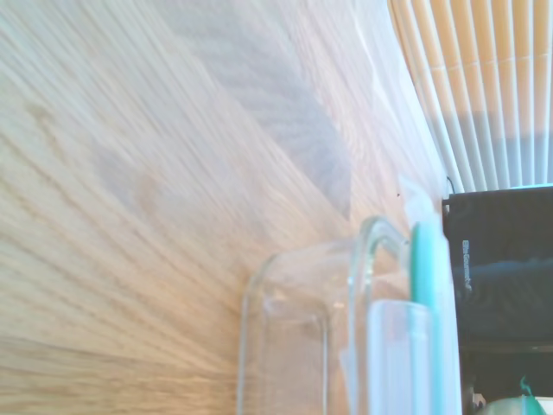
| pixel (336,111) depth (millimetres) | 325 |
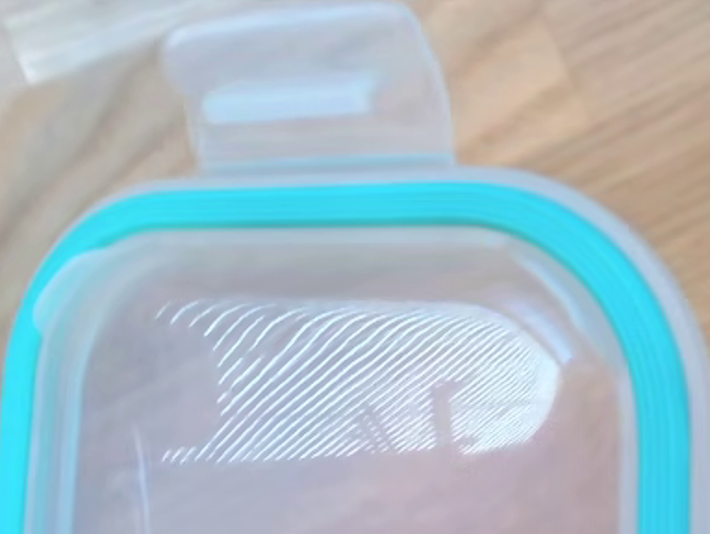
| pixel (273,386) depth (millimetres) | 222 |
